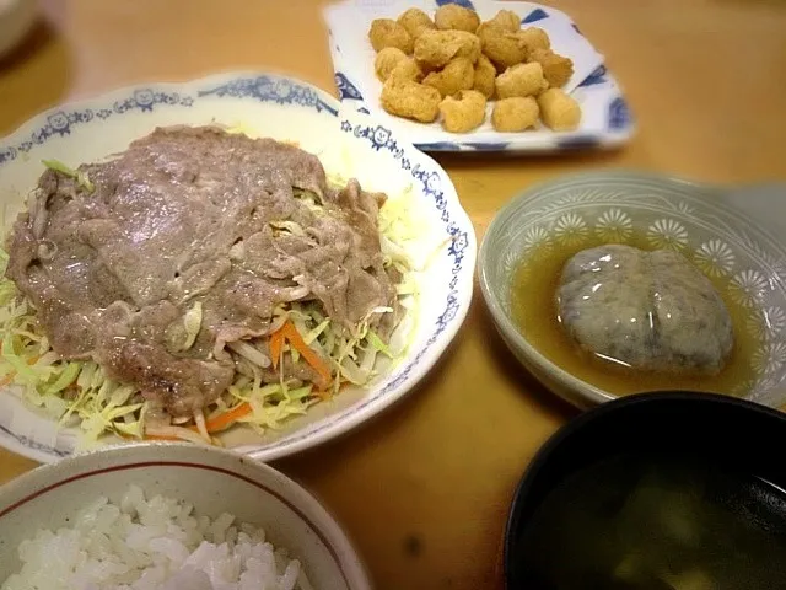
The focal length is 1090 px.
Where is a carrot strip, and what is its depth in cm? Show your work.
Position in the image: (306, 350)
Edge pixels: (284, 325), (329, 380)
Size in pixels = sqrt((329 - 284)**2 + (380 - 325)**2) = 71 px
True size ~ 2.9 cm
Depth = focal length * true size / size in pixels = 1090 * 2.9 / 71 = 44.5 cm
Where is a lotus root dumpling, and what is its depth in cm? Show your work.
Position in the image: (645, 310)
Edge pixels: (560, 278), (733, 343)
Size in pixels = sqrt((733 - 560)**2 + (343 - 278)**2) = 185 px
True size ~ 7.8 cm
Depth = focal length * true size / size in pixels = 1090 * 7.8 / 185 = 46.0 cm
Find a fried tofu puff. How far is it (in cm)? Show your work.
Position in the image: (446, 47)
Edge pixels: (415, 51), (479, 44)
Size in pixels = sqrt((479 - 415)**2 + (51 - 44)**2) = 64 px
True size ~ 3.4 cm
Depth = focal length * true size / size in pixels = 1090 * 3.4 / 64 = 57.9 cm
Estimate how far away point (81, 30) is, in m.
0.620
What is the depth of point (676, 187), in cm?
51.2
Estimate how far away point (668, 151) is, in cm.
55.3
